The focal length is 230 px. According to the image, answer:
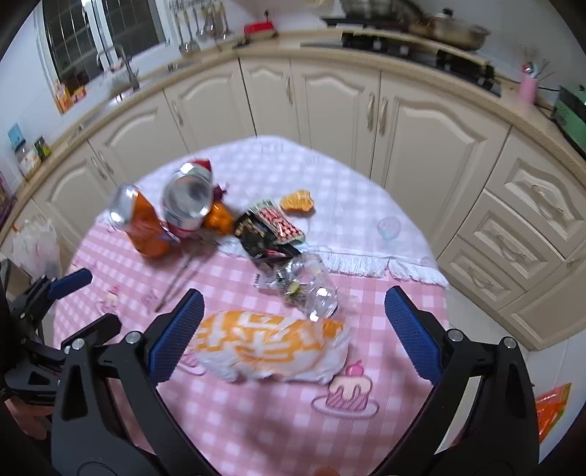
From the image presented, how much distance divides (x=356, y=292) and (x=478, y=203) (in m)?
0.616

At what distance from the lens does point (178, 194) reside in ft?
0.660

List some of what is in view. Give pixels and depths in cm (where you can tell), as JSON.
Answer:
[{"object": "white plastic bag", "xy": [37, 245]}, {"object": "orange-white wrapper", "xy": [271, 344], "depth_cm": 13.4}, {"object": "dark snack wrapper", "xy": [269, 231], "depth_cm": 23.6}, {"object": "orange bag", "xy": [549, 406]}]

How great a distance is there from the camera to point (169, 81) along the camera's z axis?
0.774 m

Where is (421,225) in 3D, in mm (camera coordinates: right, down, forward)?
(496, 0, 790)

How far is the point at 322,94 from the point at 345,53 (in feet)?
0.700

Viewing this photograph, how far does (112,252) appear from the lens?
0.262m

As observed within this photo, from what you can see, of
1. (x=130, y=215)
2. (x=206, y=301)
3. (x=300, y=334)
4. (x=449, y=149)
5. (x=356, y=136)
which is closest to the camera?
(x=300, y=334)

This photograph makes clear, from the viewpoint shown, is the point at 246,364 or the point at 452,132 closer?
the point at 246,364

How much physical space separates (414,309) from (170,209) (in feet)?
0.707

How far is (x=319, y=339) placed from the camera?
130 mm

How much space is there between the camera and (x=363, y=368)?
153mm

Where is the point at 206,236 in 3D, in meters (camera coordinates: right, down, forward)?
(-0.104, 0.013, 0.251)

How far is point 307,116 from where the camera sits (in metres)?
0.898

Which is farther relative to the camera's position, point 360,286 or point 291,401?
point 360,286

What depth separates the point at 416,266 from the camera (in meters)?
0.201

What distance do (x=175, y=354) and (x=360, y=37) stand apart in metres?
0.997

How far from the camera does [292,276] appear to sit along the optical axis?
0.194m
